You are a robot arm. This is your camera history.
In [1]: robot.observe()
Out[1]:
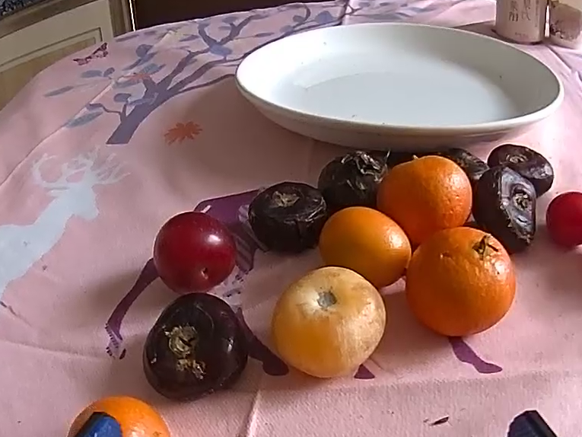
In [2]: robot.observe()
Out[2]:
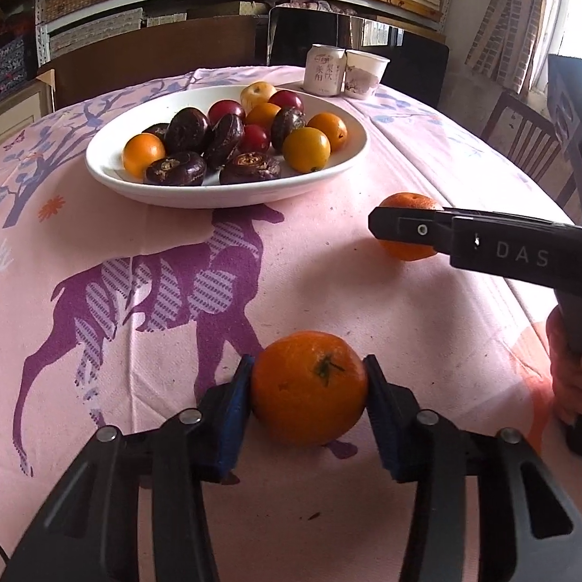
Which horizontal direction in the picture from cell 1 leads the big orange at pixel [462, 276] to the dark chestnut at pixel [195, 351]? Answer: left
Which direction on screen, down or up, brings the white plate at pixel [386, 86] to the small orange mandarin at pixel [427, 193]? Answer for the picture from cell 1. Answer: down
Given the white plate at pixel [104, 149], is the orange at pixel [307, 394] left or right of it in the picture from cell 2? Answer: right
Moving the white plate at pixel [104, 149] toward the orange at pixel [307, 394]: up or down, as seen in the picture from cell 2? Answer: down
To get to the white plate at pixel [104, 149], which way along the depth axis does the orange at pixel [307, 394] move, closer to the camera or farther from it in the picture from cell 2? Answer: farther
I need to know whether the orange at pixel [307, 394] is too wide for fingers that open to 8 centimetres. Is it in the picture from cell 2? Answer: nope
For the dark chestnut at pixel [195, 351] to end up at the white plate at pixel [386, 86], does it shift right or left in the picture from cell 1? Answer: right
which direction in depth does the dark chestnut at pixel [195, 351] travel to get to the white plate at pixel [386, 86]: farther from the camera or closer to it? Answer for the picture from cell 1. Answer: farther
